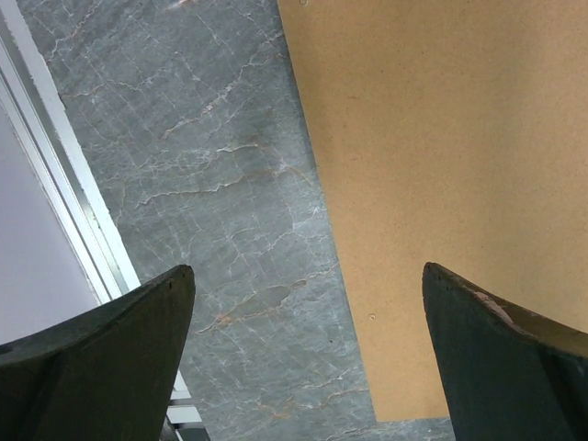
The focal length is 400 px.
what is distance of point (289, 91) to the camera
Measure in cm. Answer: 21.9 cm
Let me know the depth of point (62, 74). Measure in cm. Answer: 23.5 cm
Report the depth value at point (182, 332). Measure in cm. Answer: 13.7 cm
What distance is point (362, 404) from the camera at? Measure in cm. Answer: 30.4 cm
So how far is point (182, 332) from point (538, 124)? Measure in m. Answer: 0.202 m
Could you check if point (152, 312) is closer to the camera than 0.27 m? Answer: yes
